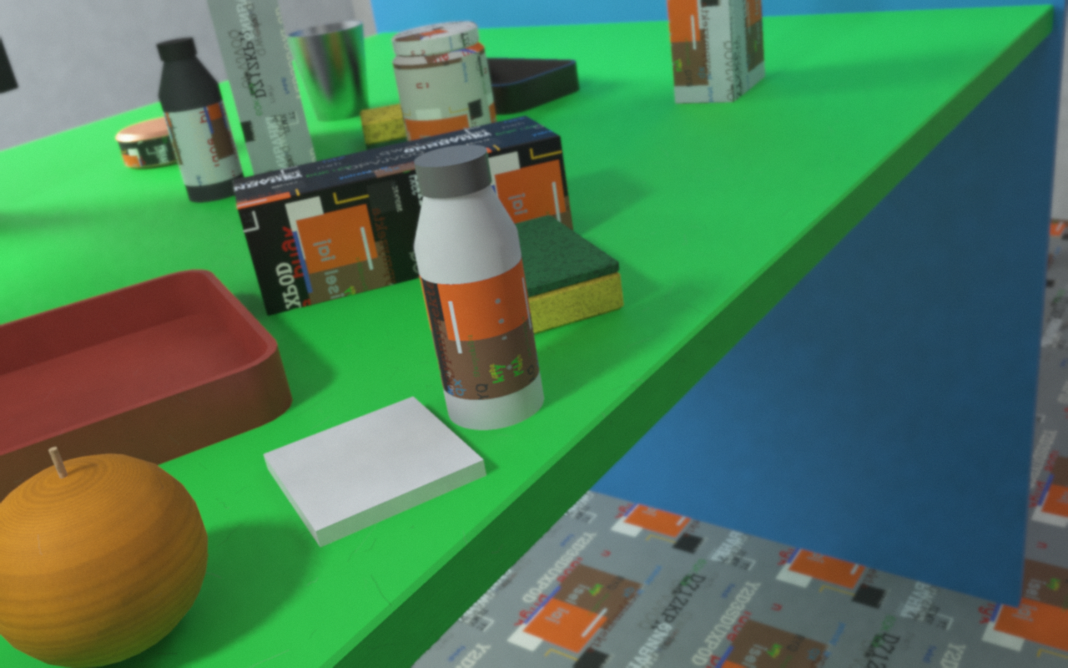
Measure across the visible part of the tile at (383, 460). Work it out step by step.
Physical size ≈ 7.2 cm
Edges: (290, 501), (451, 431)
Size in the image = √((451 - 290)² + (501 - 431)²) = 176 px
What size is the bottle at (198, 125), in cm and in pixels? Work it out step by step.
Physical size ≈ 13.2 cm
Edges: (174, 39), (219, 200)
Size in the image = √((219 - 174)² + (200 - 39)²) = 167 px
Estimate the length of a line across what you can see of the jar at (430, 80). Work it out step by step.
Physical size ≈ 7.7 cm
Edges: (397, 87), (487, 69)
Size in the image = √((487 - 397)² + (87 - 69)²) = 92 px
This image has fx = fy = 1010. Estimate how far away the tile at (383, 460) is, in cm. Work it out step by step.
Distance = focal length × physical size / size in the image = 1010 × 7.2 / 176 = 41.3 cm
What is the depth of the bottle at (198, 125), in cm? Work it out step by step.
Distance = focal length × physical size / size in the image = 1010 × 13.2 / 167 = 79.8 cm
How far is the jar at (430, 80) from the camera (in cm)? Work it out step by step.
Distance = focal length × physical size / size in the image = 1010 × 7.7 / 92 = 84.5 cm
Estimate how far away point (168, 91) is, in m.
0.81
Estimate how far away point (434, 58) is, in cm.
82.3
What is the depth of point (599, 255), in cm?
53.2
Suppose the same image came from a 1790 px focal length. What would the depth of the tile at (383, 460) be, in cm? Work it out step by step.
Distance = focal length × physical size / size in the image = 1790 × 7.2 / 176 = 73.2 cm
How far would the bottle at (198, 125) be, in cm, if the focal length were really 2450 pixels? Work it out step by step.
Distance = focal length × physical size / size in the image = 2450 × 13.2 / 167 = 193.7 cm
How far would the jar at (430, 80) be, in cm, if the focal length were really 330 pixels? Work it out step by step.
Distance = focal length × physical size / size in the image = 330 × 7.7 / 92 = 27.6 cm
